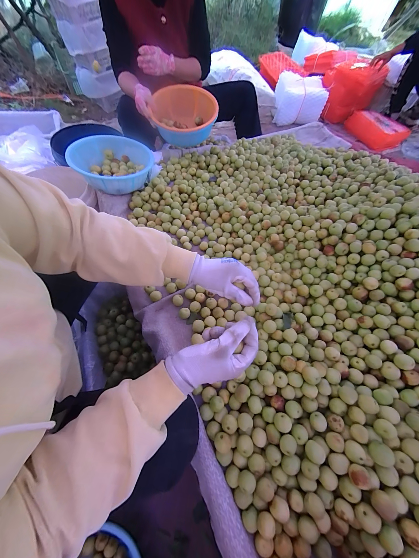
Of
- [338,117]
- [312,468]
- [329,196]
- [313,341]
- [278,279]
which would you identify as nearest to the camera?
[312,468]

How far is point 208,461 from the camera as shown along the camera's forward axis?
36.1 centimetres

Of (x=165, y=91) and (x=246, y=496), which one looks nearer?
(x=246, y=496)

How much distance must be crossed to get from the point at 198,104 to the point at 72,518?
118.1cm

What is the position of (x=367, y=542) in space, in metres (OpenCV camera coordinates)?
(0.245, 0.409, 0.309)

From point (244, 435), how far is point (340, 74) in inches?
111.50

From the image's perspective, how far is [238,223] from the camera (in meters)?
0.68

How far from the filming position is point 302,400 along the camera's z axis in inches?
16.27

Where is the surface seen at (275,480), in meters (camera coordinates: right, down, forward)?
(0.117, 0.356, 0.352)

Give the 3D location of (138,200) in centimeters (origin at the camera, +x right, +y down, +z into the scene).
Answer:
(-24.8, -27.4, 69.7)

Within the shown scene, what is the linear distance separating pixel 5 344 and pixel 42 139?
56.57 inches

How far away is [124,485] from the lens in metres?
0.23

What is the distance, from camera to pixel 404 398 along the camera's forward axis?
38.7cm

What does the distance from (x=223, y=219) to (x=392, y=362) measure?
23.04 inches

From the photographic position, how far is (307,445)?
1.171ft

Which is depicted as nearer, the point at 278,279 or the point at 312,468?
the point at 312,468

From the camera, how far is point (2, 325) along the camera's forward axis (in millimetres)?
194

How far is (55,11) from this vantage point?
143.0 centimetres

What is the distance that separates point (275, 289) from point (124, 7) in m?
1.26

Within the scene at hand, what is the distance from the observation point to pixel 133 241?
1.102 feet

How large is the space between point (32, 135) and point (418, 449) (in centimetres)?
183.1

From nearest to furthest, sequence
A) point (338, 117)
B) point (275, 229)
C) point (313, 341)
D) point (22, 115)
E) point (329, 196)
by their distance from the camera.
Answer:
point (313, 341), point (275, 229), point (329, 196), point (22, 115), point (338, 117)

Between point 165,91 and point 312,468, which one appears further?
point 165,91
